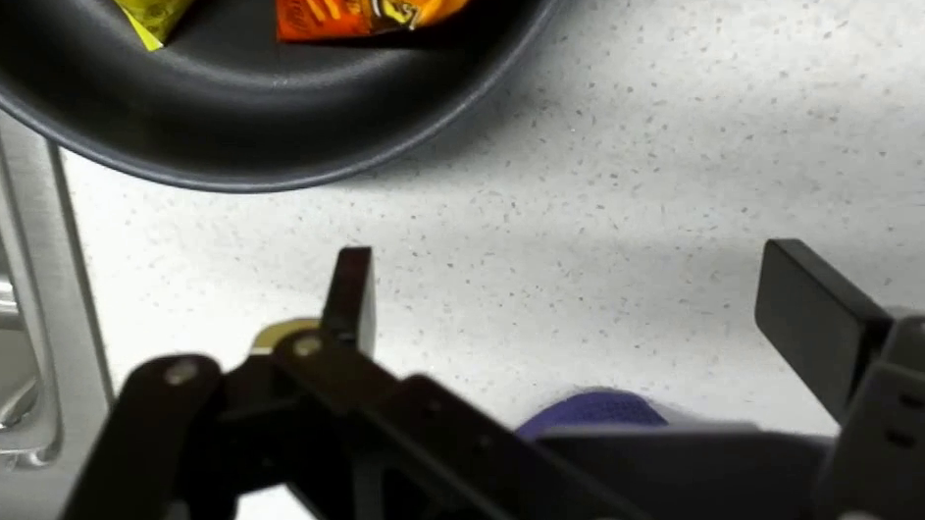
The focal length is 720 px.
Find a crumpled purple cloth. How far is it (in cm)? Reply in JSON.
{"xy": [594, 407], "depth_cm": 34.2}
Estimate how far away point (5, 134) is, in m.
0.345
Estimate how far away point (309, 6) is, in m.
0.256
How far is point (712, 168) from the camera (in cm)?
29.7
